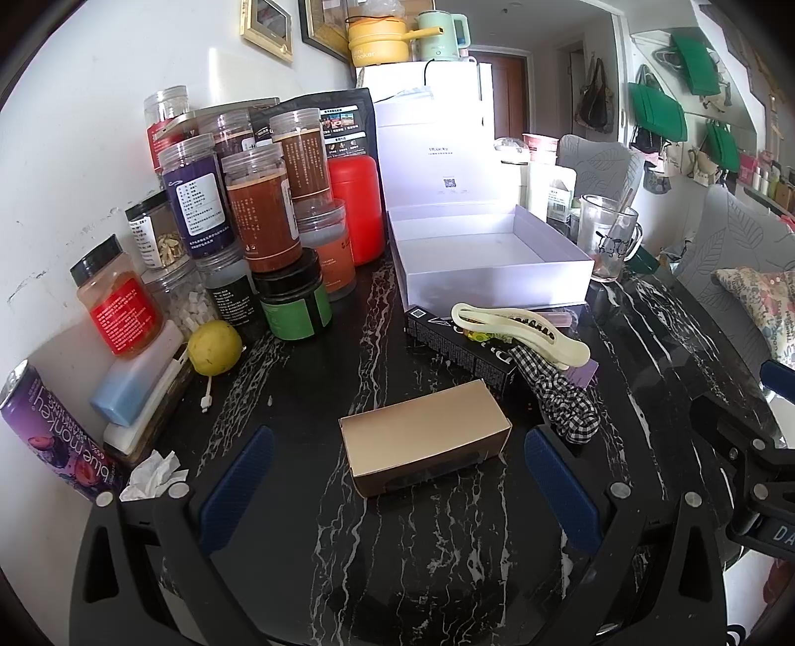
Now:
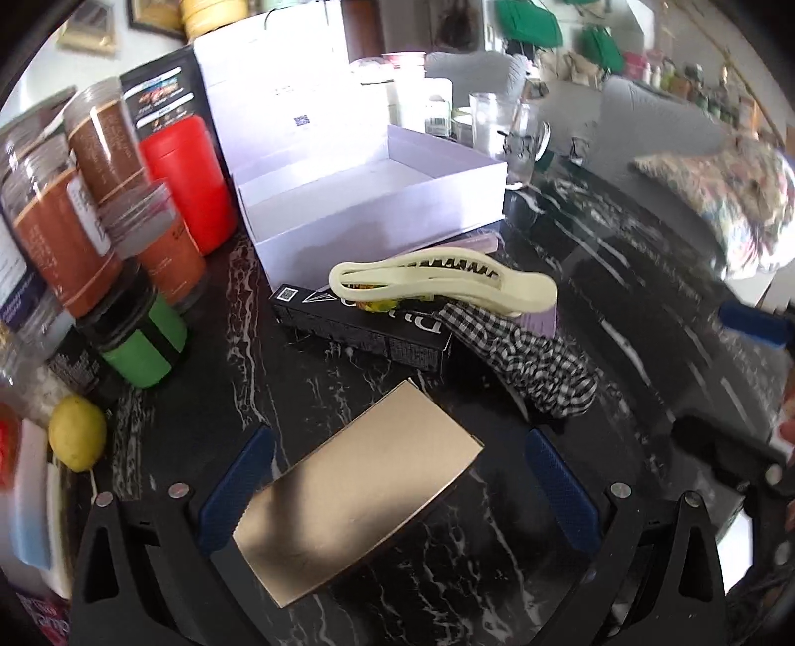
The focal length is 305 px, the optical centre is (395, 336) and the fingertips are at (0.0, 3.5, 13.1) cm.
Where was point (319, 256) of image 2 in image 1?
[444, 295]
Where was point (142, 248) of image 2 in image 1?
[318, 245]
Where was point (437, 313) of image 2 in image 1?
[510, 350]
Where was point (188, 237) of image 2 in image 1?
[350, 249]
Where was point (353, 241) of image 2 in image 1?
[471, 293]
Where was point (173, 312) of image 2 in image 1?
[326, 298]
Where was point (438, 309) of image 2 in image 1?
[512, 348]
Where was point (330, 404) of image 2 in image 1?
[425, 390]
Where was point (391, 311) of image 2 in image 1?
[483, 343]
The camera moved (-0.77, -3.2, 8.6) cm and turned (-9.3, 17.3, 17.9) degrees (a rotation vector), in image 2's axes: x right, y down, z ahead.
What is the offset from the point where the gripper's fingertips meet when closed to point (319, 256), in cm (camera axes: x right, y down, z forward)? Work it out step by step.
In image 1: (444, 295)
Lens distortion: too large to triangulate
Depth ~ 20.1 cm
Right of the camera ~ -5.3 cm
Down from the camera ~ -5.5 cm
Offset = (right, down, depth) - fingertips = (-5.3, -5.5, 20.1) - (0.0, 3.5, 13.1) = (-5.3, -9.0, 7.0) cm
Would closing now pinch that exact spot? no
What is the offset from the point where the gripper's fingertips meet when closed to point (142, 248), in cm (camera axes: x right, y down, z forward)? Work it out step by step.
In image 1: (318, 245)
Lens distortion: too large to triangulate
Depth ~ 16.9 cm
Right of the camera ~ -19.7 cm
Down from the camera ~ -6.8 cm
Offset = (right, down, depth) - fingertips = (-19.7, -6.8, 16.9) - (0.0, 3.5, 13.1) = (-19.7, -10.3, 3.8) cm
Would closing now pinch that exact spot? no
